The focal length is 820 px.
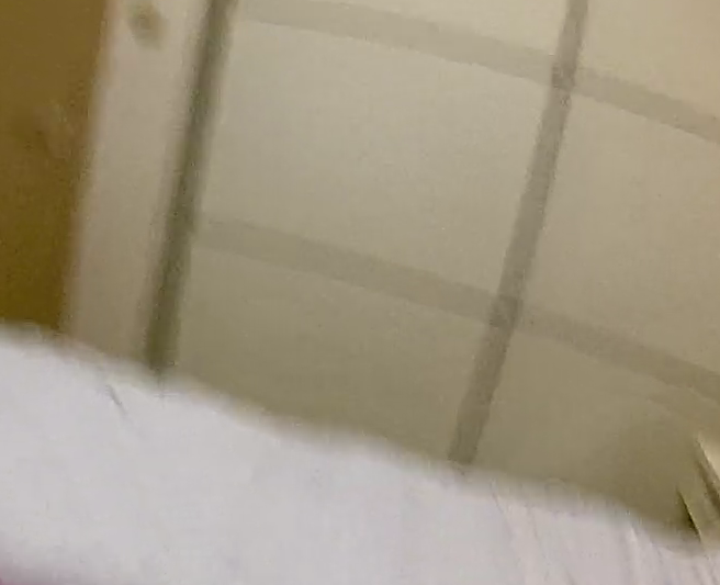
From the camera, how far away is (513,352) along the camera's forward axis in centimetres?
204.6

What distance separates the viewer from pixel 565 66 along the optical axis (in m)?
1.90

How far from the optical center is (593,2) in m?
1.87

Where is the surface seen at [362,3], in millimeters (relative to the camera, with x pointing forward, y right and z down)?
(1882, 30, -692)

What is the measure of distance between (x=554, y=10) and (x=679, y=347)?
872 millimetres

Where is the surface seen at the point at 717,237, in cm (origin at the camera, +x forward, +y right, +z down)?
(195.1, 90.4, -17.9)

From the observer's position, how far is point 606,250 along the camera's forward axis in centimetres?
198.3

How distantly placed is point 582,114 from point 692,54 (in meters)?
0.34

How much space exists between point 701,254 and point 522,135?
0.53 meters

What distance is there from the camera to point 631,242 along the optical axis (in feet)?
6.48

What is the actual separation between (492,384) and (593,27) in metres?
0.93

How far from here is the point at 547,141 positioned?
193.5cm

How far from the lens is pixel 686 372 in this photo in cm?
200.6

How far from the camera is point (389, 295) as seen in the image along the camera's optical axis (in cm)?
203.3

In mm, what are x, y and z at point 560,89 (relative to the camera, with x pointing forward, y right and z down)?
(1908, 487, -501)

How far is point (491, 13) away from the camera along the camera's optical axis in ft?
6.16
